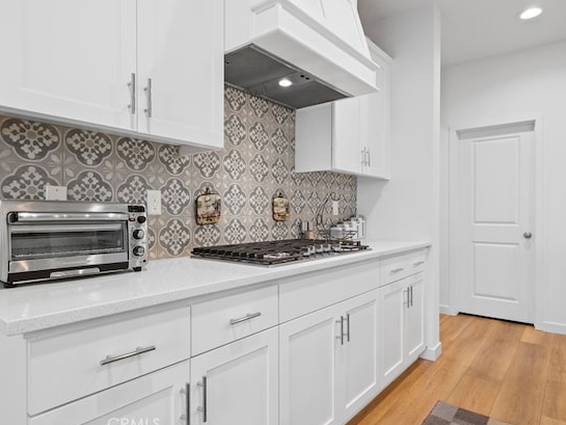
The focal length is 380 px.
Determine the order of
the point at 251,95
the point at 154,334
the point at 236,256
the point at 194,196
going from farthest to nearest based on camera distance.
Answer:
the point at 251,95
the point at 194,196
the point at 236,256
the point at 154,334

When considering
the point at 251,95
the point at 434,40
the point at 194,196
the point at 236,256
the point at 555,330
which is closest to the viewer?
the point at 236,256

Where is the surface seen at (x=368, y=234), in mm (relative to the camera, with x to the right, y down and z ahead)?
(730, 187, 3232)

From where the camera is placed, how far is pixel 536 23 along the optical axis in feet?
10.6

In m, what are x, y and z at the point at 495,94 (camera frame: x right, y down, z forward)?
(2.20, -1.22, 3.89)

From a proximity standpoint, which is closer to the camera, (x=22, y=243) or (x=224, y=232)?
(x=22, y=243)

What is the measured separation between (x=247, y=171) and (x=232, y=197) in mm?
207

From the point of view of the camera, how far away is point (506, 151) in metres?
3.87

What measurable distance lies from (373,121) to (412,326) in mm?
1538

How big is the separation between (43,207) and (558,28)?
4.13 meters

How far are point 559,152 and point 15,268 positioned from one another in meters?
4.22

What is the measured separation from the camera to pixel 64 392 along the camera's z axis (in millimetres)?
866

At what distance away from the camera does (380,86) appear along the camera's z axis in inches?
118

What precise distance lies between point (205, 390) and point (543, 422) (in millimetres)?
1962

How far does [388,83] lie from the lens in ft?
10.2

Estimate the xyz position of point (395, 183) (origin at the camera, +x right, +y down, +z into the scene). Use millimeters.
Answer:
(921, -239, 3093)

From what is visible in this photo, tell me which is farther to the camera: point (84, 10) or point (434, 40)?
point (434, 40)

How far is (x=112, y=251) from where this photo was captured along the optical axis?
1.34 meters

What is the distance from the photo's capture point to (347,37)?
2077 mm

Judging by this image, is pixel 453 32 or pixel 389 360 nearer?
pixel 389 360

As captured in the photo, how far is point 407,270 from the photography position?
8.25 feet

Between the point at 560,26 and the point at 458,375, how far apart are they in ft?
10.1

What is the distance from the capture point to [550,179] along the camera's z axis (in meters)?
3.57
